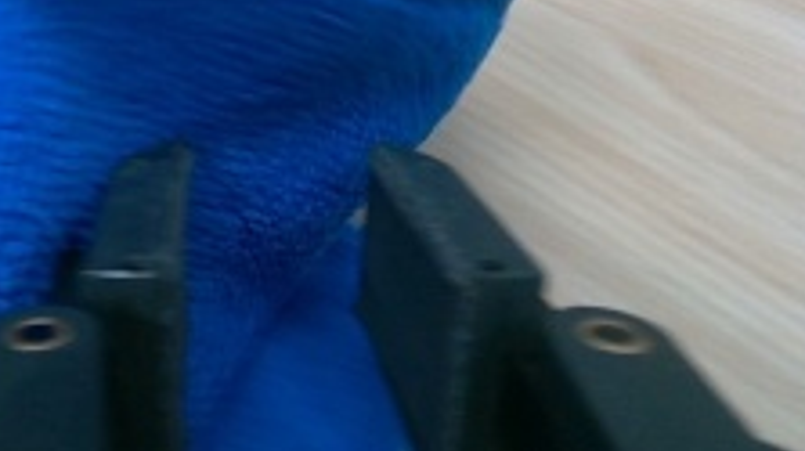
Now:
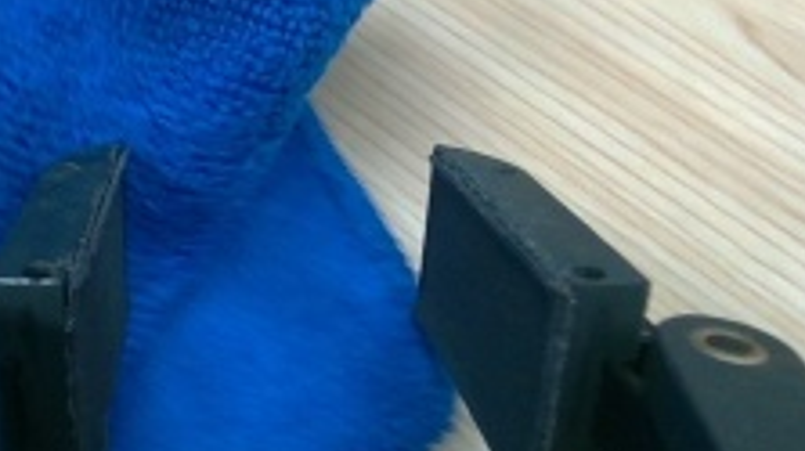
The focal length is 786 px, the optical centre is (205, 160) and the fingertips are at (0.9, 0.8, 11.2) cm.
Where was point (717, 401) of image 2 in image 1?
[603, 390]
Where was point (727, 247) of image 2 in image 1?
[634, 263]
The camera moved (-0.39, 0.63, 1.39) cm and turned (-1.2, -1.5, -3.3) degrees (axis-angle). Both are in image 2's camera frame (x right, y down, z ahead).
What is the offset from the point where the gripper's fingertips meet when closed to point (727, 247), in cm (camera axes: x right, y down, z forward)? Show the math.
Same point in image 1: (634, 263)
Lens distortion: small
With the camera's turn undone = (634, 263) rotated by (1.2, 1.5, 3.3) degrees = (654, 273)
Disparity in x = 654 - 727 = -73 px
Pixels from centre = 654 - 205 = 449 px
Depth = (focal length * move right - pixels from centre * move ahead) / disparity = (786 * (-0.39) - 449 * 1.39) / (-73) = (-306.54 - 624.11) / (-73) = -930.65 / (-73) = 12.7 cm
Right of the camera = (x - centre x) * depth / focal length = (727 - 205) * 12.7 / 786 = 8.4 cm
Down from the camera = (y - centre y) * depth / focal length = (247 - 160) * 12.7 / 786 = 1.4 cm
From the fingertips = (right, down, depth) - fingertips = (8.4, 1.4, 12.7) - (0.9, 0.8, 11.2) = (7.5, 0.6, 1.5) cm
Between the fingers? no
